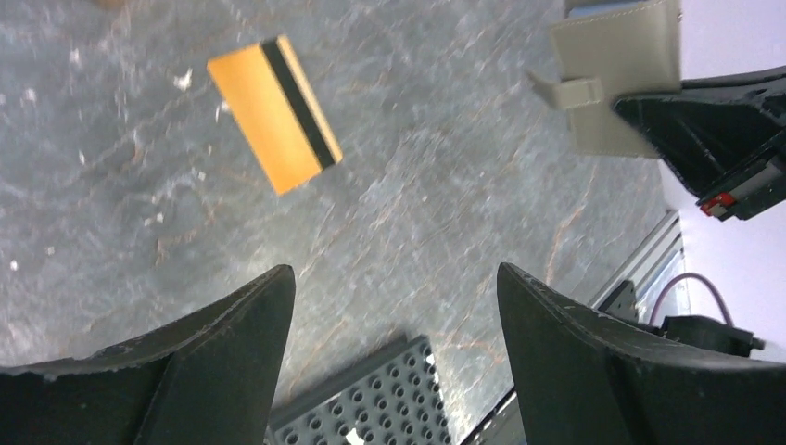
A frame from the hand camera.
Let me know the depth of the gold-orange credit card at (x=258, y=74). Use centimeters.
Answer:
about 24.1 centimeters
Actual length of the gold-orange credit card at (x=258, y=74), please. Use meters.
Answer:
about 0.086 meters
